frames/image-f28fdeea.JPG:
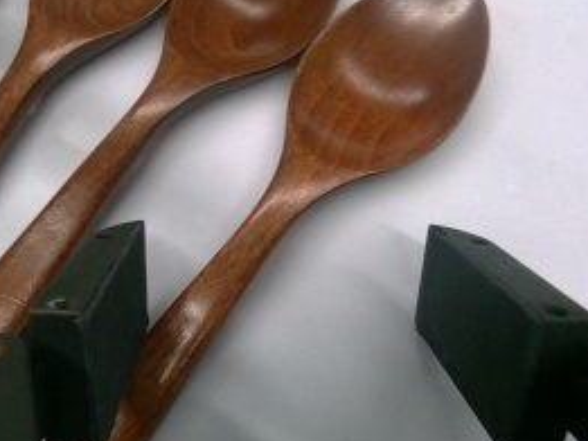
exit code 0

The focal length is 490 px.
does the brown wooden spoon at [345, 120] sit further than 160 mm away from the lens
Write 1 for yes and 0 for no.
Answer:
0
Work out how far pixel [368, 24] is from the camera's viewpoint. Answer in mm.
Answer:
128
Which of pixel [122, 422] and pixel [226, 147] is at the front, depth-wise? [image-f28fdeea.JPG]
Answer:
pixel [122, 422]
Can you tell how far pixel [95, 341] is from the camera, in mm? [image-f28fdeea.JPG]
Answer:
62
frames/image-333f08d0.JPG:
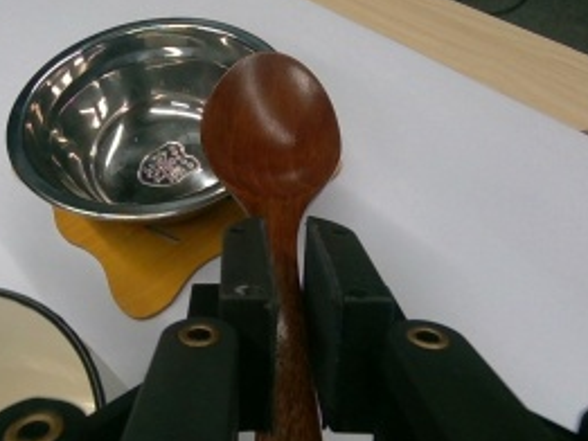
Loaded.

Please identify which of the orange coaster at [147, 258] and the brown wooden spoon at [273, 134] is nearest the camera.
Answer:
brown wooden spoon
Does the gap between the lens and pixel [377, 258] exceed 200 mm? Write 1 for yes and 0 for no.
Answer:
1
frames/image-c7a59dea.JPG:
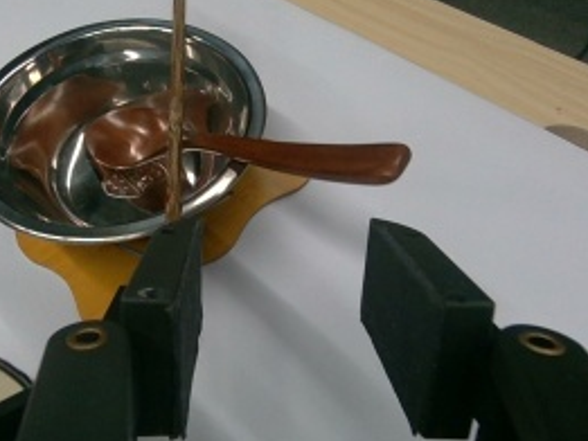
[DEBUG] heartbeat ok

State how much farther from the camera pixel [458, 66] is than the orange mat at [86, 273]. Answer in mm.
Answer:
134
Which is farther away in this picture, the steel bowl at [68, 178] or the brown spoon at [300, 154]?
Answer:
steel bowl
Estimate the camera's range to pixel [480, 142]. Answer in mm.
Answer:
286
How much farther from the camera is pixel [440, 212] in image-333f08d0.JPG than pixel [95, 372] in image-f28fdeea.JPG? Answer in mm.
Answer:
193
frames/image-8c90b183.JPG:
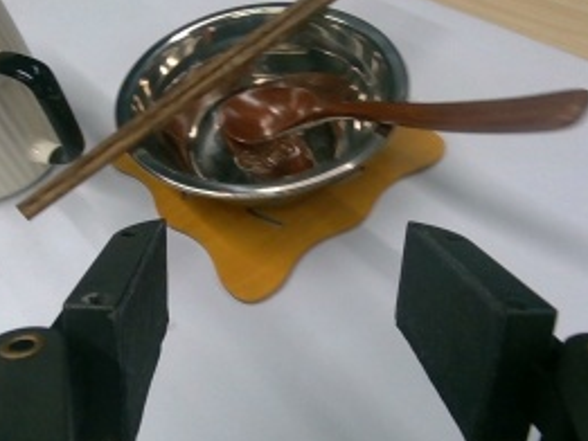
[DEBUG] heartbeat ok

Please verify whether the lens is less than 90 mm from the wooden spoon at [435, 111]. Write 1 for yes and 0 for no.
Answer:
0
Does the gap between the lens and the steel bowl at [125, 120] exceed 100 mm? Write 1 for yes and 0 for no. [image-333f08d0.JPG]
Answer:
1
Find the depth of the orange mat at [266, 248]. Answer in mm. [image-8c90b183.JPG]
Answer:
232
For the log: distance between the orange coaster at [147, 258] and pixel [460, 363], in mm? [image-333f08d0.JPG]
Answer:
189
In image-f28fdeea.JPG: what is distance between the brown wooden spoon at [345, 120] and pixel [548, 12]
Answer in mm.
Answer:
89
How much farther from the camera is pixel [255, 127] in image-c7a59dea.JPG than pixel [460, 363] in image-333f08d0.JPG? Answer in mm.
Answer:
150
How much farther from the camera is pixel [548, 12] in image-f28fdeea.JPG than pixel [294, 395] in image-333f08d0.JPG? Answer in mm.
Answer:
80
